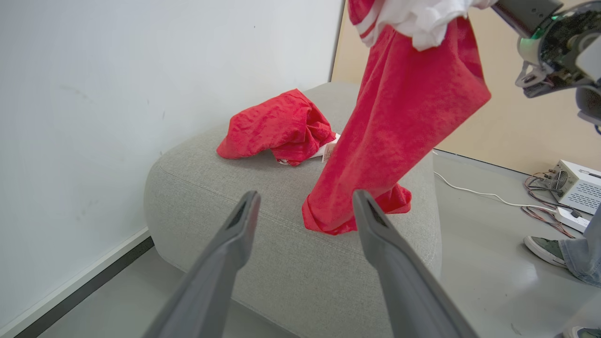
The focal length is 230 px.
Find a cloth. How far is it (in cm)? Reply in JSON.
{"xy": [282, 126], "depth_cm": 37.3}
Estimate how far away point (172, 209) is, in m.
0.409
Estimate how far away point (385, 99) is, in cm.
16.8
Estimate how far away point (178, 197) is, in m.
0.401
